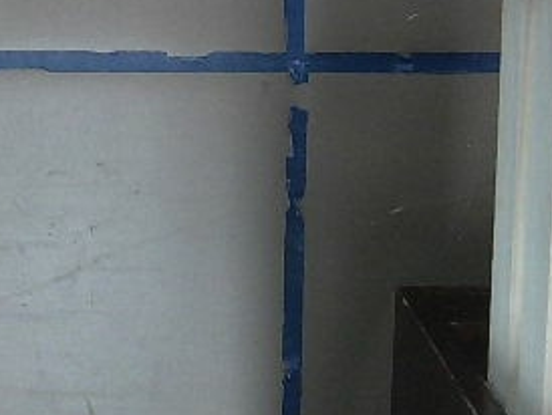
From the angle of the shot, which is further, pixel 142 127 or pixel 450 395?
pixel 142 127

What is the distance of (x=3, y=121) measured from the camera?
450 mm

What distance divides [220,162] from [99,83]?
0.07 metres

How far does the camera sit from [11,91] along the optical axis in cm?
44.7

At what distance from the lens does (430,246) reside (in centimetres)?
47.7

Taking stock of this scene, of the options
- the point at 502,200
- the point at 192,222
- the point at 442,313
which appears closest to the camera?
the point at 502,200

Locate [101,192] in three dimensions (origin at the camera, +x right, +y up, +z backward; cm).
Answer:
(-8.7, 0.8, -46.1)

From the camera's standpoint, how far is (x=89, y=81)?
1.470ft

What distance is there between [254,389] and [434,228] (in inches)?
4.90

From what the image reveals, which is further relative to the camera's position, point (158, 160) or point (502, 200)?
point (158, 160)

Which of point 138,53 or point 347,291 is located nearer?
point 138,53

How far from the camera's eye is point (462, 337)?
16.03 inches

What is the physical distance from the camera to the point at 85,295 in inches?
18.59

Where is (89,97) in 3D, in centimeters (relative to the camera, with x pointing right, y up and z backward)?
(-9.1, 5.3, -45.0)

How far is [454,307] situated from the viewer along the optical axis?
1.474 feet

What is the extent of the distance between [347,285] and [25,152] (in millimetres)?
175

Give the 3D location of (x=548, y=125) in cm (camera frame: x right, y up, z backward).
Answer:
(8.9, 2.7, -30.9)

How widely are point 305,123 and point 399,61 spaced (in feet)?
0.18

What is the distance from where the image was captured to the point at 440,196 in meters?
0.47

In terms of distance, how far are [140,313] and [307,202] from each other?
10.2cm

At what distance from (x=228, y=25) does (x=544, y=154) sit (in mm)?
187

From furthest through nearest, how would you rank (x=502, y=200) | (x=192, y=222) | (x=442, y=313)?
(x=192, y=222) > (x=442, y=313) > (x=502, y=200)

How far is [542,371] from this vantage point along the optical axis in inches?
12.24
